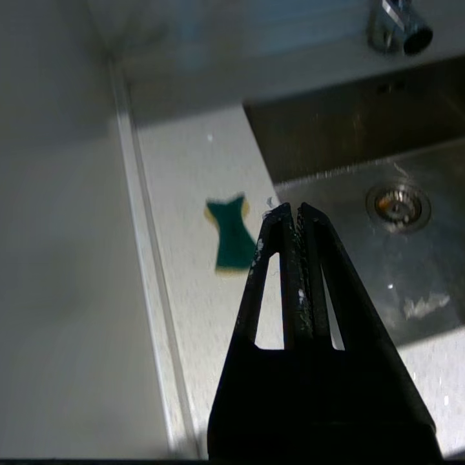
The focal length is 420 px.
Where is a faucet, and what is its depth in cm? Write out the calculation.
Location: (400, 31)
Edges: (368, 27), (429, 27)
Apparent size = 429 - 368 = 61 px
Real size ~ 9.1 cm
Depth = focal length * real size / apparent size = 420 * 9.1 / 61 = 62.7 cm
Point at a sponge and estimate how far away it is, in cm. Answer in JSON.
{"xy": [236, 244], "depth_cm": 48.3}
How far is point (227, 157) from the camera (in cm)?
54.8
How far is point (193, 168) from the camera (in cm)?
53.9
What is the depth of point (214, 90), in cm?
61.2
